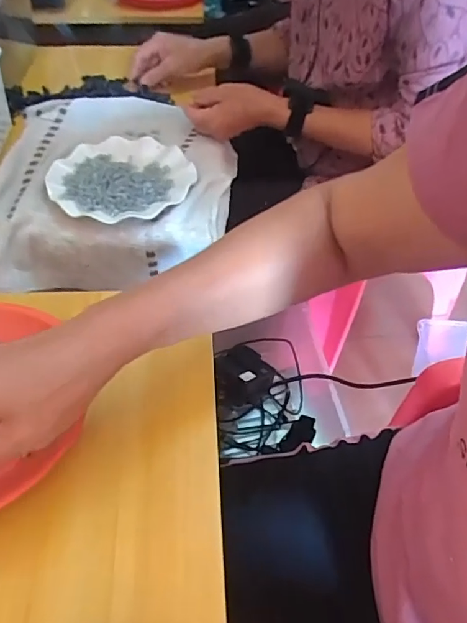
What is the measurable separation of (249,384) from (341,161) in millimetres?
386

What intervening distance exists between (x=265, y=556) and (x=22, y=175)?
21.93 inches

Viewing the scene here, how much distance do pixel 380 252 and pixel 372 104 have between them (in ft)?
1.525

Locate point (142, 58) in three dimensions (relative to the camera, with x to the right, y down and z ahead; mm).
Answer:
(-156, -432, 853)

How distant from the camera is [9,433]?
0.284m

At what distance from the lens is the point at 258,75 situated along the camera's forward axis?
0.939m

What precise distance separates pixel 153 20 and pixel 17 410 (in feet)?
3.671

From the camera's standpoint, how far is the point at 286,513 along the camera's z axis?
46.9 centimetres

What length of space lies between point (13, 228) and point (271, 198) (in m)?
0.371

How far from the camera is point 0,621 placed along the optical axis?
30.1 centimetres

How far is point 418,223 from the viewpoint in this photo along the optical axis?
1.077ft

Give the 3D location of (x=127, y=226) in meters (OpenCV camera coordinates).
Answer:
(-0.126, -0.102, 0.594)

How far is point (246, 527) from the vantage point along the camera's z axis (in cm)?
45.5

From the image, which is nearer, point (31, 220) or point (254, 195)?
point (31, 220)

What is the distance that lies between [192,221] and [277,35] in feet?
1.541

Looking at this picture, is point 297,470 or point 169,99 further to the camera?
point 169,99

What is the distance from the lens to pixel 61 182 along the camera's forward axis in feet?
2.110

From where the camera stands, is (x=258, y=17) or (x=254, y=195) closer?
(x=254, y=195)

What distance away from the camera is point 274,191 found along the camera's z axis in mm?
764

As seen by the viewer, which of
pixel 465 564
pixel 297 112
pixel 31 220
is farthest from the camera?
pixel 297 112

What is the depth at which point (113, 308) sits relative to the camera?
32.1 centimetres

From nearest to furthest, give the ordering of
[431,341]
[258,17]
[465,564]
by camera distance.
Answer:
1. [465,564]
2. [431,341]
3. [258,17]

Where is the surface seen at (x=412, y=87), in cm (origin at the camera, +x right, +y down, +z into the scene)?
(22.3, -27.9, 62.1)
